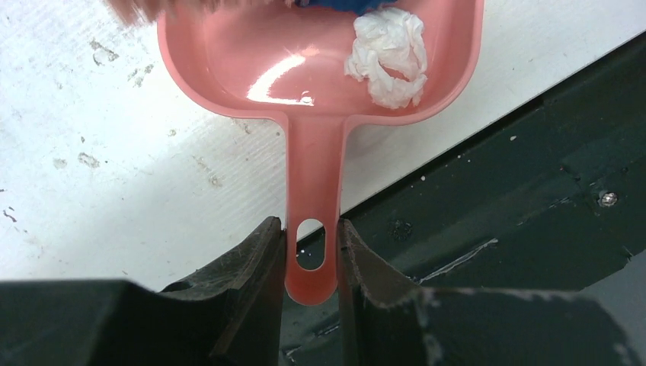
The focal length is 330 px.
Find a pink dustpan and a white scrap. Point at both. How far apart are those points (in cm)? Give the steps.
Pink dustpan: pixel (304, 76), depth: about 15.8 cm
White scrap: pixel (388, 57), depth: about 15.1 cm
Difference across the image: about 3.9 cm
Depth difference = 15.8 - 15.1 = 0.7 cm
Straight-line distance = sqrt(difference across the image^2 + depth difference^2) = sqrt(3.9^2 + 0.7^2) = 4.0 cm
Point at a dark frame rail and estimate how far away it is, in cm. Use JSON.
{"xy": [495, 198], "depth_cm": 20.4}
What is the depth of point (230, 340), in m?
0.061
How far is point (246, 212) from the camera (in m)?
0.201
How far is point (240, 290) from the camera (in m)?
0.070
